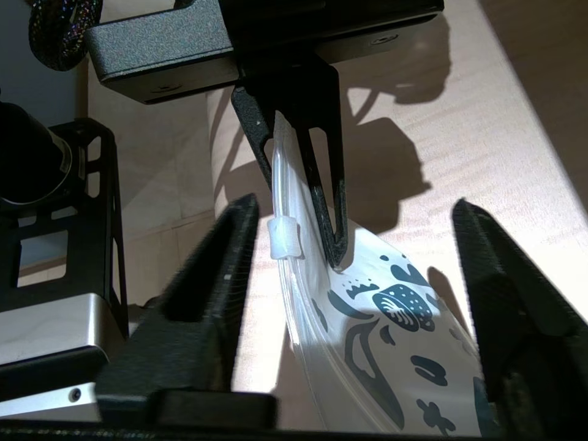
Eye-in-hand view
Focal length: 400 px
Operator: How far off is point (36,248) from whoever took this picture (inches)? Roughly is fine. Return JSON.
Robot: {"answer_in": 18}
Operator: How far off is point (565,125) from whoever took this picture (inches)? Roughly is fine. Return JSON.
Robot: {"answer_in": 9}
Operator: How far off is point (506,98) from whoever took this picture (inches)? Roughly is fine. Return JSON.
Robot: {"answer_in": 9}
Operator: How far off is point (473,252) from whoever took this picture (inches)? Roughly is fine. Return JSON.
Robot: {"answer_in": 4}
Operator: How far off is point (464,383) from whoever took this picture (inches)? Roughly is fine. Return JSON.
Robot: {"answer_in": 5}
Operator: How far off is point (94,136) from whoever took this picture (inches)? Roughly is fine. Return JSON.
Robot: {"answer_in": 20}
